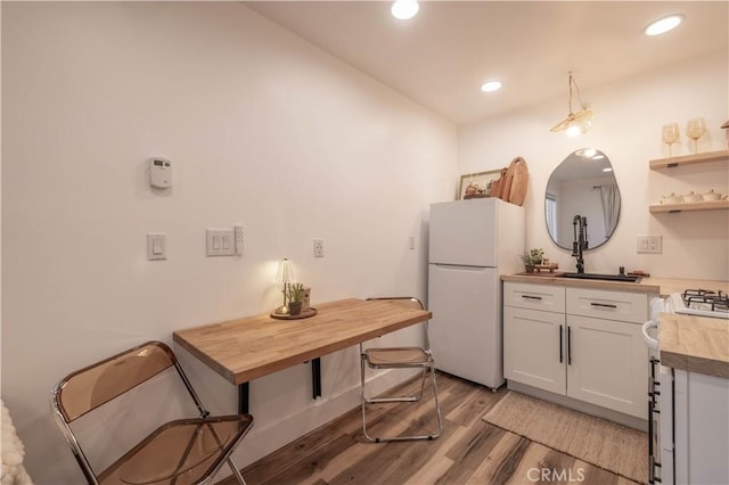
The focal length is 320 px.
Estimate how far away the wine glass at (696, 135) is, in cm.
204.0
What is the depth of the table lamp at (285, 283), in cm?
175.9
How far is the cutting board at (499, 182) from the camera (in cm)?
284.6
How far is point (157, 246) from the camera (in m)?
1.391
